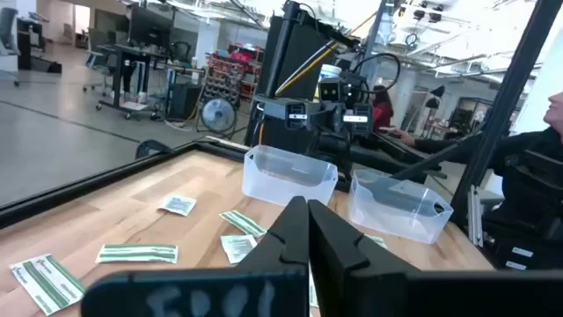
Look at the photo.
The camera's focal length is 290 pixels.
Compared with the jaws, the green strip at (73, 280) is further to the left in the image.
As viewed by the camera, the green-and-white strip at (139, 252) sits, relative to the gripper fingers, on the left.
